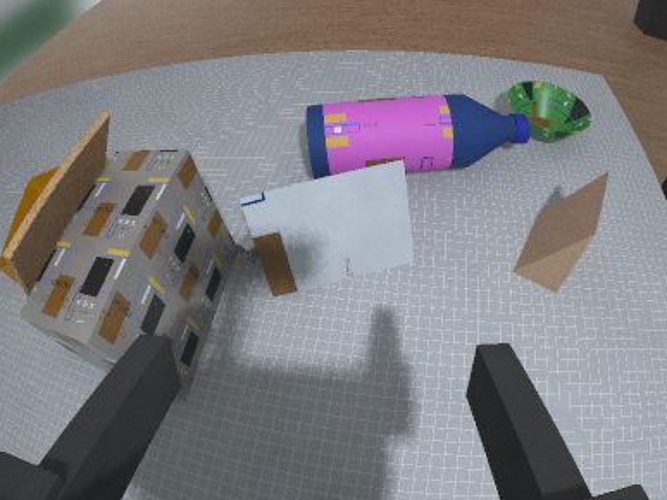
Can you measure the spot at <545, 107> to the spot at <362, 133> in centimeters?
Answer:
24.2
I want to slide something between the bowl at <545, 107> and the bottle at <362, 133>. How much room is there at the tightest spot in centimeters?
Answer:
0.5
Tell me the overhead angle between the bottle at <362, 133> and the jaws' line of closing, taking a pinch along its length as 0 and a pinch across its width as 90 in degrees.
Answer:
4
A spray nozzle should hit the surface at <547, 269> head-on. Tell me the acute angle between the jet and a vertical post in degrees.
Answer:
90
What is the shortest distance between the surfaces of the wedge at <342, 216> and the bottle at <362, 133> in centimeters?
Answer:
4.8
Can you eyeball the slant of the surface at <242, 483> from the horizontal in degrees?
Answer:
0
